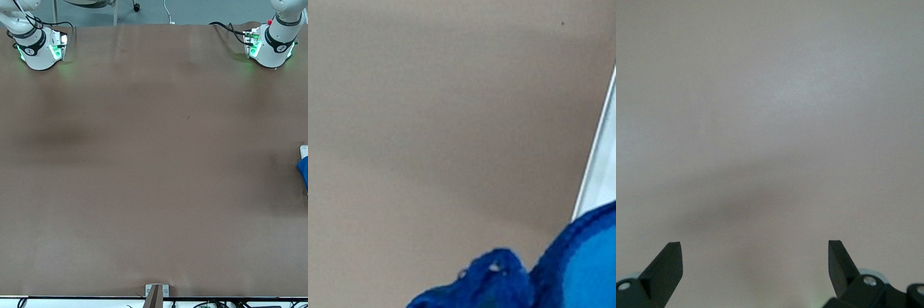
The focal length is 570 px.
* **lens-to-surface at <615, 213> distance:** 16.7 cm
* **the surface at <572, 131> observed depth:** 37.9 cm
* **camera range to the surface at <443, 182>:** 41.5 cm
